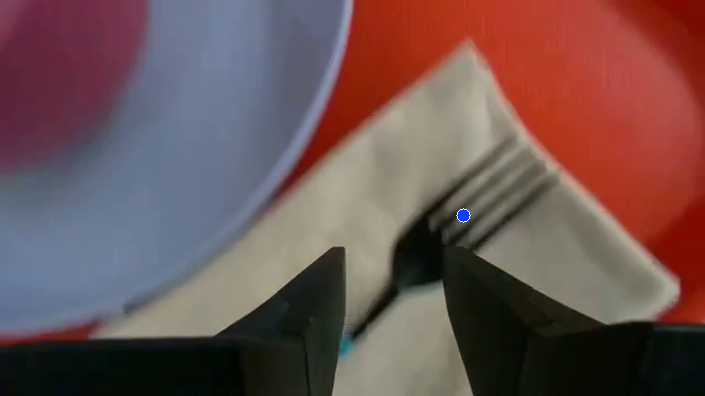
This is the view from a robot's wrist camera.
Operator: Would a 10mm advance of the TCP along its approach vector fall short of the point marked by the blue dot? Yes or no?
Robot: Yes
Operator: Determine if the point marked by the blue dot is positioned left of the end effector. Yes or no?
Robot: No
